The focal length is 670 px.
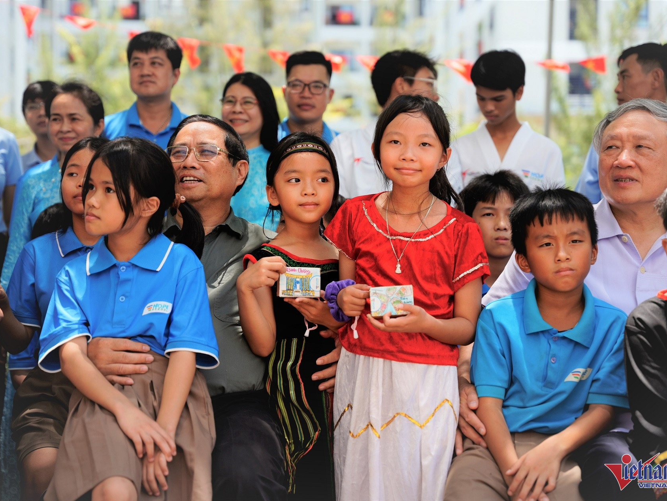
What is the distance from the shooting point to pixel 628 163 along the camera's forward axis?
2.84m

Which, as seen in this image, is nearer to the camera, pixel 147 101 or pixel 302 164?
pixel 302 164

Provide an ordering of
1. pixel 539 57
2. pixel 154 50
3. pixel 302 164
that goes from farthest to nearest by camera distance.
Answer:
pixel 539 57 > pixel 154 50 > pixel 302 164

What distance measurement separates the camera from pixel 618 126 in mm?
2932

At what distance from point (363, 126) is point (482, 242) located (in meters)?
2.29

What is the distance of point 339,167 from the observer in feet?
14.7

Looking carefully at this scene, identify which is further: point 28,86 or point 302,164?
point 28,86

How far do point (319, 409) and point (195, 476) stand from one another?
630mm

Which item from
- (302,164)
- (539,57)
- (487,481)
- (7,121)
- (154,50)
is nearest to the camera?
(487,481)

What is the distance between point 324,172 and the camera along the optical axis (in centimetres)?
289

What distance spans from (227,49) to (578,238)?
5431mm

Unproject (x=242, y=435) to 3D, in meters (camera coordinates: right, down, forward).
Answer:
(-0.35, 0.71, 2.58)

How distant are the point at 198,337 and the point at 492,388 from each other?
1123 millimetres

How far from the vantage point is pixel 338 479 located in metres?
2.69

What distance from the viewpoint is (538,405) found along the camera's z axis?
2505 mm

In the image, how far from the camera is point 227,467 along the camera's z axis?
248 cm

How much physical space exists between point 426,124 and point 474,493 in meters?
1.39

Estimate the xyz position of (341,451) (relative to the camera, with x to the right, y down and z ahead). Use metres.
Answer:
(0.03, 0.79, 2.64)

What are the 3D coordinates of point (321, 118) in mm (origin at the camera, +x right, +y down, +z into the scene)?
(-88, -1004, 5095)

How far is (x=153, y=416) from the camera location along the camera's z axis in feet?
8.04

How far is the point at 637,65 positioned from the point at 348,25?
20.1 meters

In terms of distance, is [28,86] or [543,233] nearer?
[543,233]

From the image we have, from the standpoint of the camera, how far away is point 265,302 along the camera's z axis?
276cm
